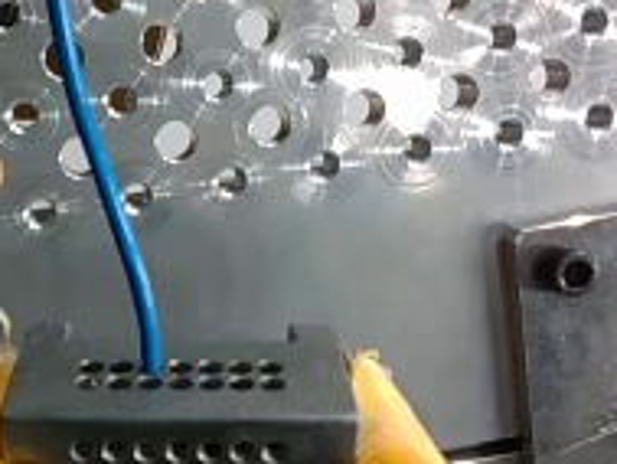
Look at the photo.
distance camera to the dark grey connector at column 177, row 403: 11.2 centimetres
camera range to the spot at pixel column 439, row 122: 21.4 centimetres
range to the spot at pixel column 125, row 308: 20.3 centimetres
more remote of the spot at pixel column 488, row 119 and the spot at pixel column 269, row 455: the spot at pixel column 488, row 119
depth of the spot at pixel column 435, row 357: 22.3 centimetres
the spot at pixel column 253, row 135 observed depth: 20.5 centimetres
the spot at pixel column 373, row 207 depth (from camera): 21.4 centimetres
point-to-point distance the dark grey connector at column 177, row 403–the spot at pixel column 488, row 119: 12.5 centimetres
